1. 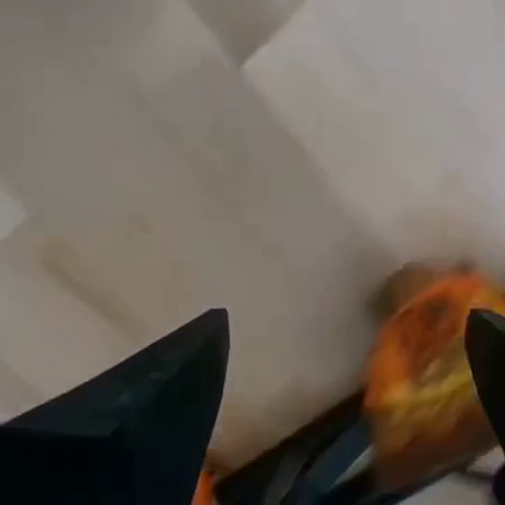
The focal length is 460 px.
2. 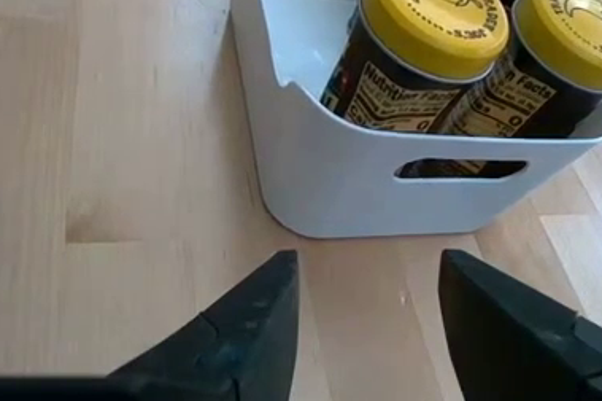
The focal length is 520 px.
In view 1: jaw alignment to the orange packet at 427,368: 3.7 cm right and 5.7 cm down
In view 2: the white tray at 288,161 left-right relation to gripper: Left
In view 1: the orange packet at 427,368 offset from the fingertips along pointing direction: 6.7 cm
